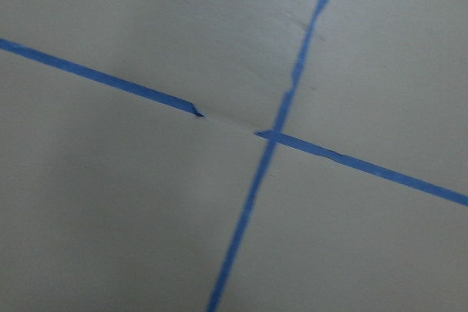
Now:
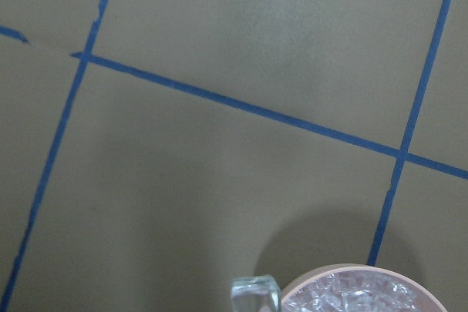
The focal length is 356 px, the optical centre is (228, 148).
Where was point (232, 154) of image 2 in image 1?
[445, 260]
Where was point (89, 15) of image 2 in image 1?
[279, 85]
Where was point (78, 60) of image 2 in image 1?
[265, 140]
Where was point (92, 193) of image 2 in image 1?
[279, 304]
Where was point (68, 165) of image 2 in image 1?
[251, 269]
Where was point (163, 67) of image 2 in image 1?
[368, 152]
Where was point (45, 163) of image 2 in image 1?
[222, 267]
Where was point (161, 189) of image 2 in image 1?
[361, 301]
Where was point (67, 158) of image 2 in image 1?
[250, 261]
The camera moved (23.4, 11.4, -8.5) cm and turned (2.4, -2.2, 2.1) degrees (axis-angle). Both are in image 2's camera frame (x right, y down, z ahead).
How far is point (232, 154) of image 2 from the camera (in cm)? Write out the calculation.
Same point in image 1: (445, 260)
Lens distortion: small
With the camera's turn undone = (445, 260) rotated by (-2.4, 2.2, -2.1) degrees = (472, 271)
Parallax in x = 472 - 232 = 240 px
Pixels from centre = 472 - 228 = 244 px
Depth = (focal length × move right - pixels from centre × move ahead) / parallax = (356 × 23.4 - 244 × (-8.5)) / 240 = (8330.4 - (-2074)) / 240 = 10404.4 / 240 = 43.4 cm
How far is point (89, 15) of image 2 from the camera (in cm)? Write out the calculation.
Same point in image 1: (279, 85)
Lens distortion: small
With the camera's turn undone = (279, 85) rotated by (-2.4, 2.2, -2.1) degrees = (291, 98)
Parallax in x = 291 - 89 = 202 px
Pixels from centre = 291 - 228 = 63 px
Depth = (focal length × move right - pixels from centre × move ahead) / parallax = (356 × 23.4 - 63 × (-8.5)) / 202 = (8330.4 - (-535.5)) / 202 = 8865.9 / 202 = 43.9 cm
